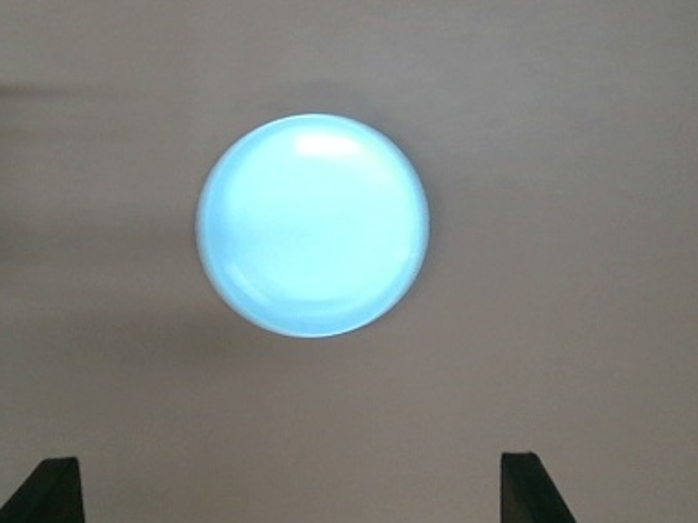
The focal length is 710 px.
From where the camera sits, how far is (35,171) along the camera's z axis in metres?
0.587

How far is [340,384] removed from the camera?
624mm

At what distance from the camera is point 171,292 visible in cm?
60.7

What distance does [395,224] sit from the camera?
1.964ft

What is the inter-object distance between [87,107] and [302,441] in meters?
0.339

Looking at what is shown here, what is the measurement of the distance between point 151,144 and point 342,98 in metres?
0.164

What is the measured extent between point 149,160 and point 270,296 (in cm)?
15.3

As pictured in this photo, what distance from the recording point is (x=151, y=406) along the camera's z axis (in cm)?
62.2

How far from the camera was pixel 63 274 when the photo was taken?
60.1cm

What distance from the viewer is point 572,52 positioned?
22.99 inches

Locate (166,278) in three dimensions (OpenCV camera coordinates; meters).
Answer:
(-0.155, 0.014, 0.605)

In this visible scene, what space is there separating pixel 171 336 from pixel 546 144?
14.10 inches

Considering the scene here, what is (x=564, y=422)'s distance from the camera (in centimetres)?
63.5

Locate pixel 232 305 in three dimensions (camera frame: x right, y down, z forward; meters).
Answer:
(-0.098, 0.036, 0.601)

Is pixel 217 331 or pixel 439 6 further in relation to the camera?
pixel 217 331

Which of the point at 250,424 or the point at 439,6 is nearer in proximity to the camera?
the point at 439,6

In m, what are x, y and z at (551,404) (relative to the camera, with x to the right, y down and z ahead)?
(0.177, 0.124, 0.632)

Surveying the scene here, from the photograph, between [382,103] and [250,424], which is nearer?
[382,103]

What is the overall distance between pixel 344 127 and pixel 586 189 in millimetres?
213

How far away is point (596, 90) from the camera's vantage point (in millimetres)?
590

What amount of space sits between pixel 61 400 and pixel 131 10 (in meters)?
0.338
